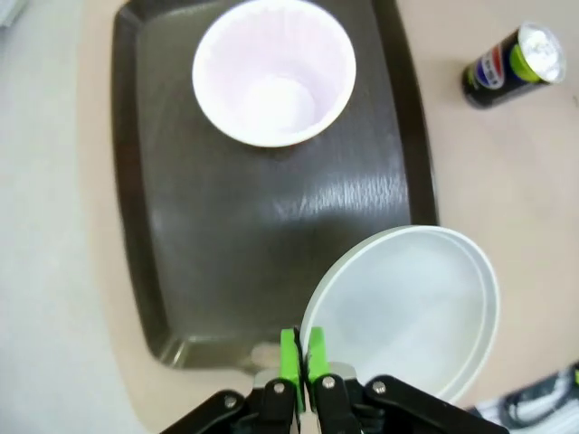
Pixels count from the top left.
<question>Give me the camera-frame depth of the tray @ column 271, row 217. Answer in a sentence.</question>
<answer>I'd say 29.4 centimetres.</answer>
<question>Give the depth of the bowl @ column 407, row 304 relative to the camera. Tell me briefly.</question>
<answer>15.5 centimetres from the camera.</answer>
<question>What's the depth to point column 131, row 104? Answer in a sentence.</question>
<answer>Its depth is about 27.7 centimetres.</answer>
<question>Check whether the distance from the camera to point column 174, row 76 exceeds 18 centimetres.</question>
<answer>yes</answer>
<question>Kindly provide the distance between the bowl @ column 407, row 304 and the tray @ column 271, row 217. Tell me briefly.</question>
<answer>16.4 centimetres</answer>
